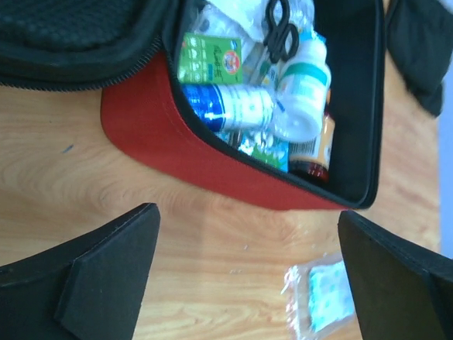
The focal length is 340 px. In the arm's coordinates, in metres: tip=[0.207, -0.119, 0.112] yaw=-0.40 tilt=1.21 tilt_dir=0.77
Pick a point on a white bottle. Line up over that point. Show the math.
White bottle: at (304, 76)
Where the gripper would land: (130, 218)
Error right in the image ≈ 0.112 m
Error up in the image ≈ 0.122 m
Image right, in the arm's axes = (cos(yaw), sin(yaw)) = (cos(-0.40), sin(-0.40)) = (0.921, -0.389)
Image up, in the arm's axes = (-sin(yaw), cos(yaw)) = (0.389, 0.921)
Move = error right × image right + error up × image up = 0.112 × (0.921, -0.389) + 0.122 × (0.389, 0.921) = (0.151, 0.069) m
Target = tip + move = (0.207, -0.119) + (0.151, 0.069) = (0.358, -0.050) m
Distance to move = √(0.151² + 0.069²) = 0.166 m
Lined up before the move (within 0.02 m)? 0.166 ≥ 0.02, so no
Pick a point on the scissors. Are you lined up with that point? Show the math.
Scissors: at (282, 29)
Where the gripper would land: (130, 218)
Error right in the image ≈ 0.099 m
Error up in the image ≈ 0.164 m
Image right, in the arm's axes = (cos(yaw), sin(yaw)) = (cos(-0.40), sin(-0.40)) = (0.921, -0.389)
Image up, in the arm's axes = (-sin(yaw), cos(yaw)) = (0.389, 0.921)
Move = error right × image right + error up × image up = 0.099 × (0.921, -0.389) + 0.164 × (0.389, 0.921) = (0.155, 0.113) m
Target = tip + move = (0.207, -0.119) + (0.155, 0.113) = (0.362, -0.006) m
Distance to move = √(0.155² + 0.113²) = 0.192 m
Lined up (within 0.02 m)? 0.192 ≥ 0.02, so no
